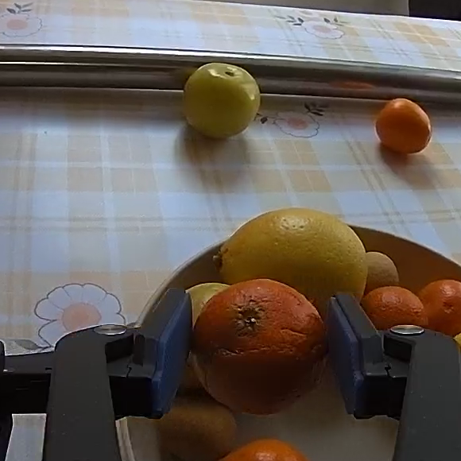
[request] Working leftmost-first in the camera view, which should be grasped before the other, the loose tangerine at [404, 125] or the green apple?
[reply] the green apple
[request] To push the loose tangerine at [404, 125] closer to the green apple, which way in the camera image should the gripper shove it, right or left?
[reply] left
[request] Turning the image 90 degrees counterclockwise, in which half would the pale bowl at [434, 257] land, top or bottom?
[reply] top
